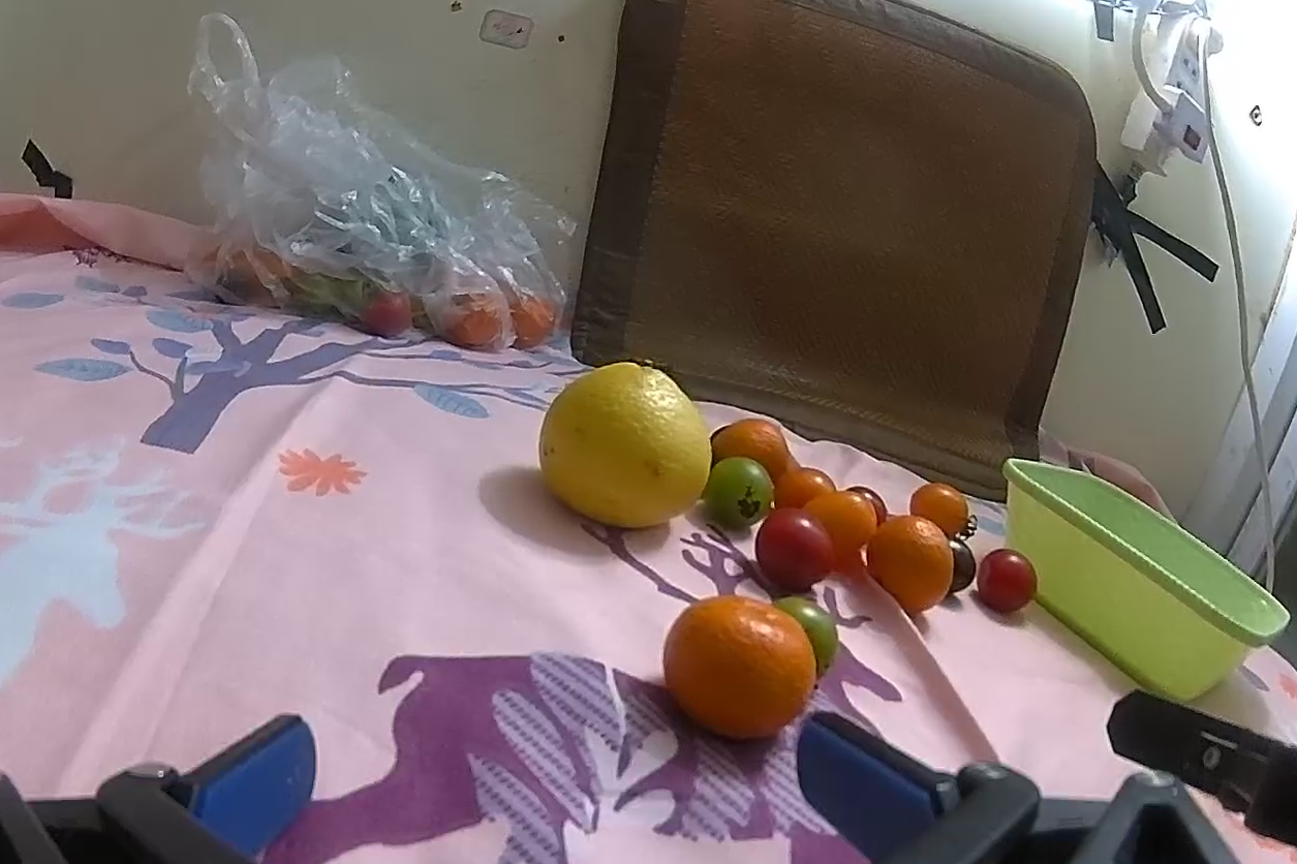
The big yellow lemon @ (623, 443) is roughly 61 millimetres across.
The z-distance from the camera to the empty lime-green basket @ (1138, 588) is 275 millimetres.
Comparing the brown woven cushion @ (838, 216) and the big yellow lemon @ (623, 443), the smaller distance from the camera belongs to the big yellow lemon.
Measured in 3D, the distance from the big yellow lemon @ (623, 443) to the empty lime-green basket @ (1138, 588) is 242 millimetres.
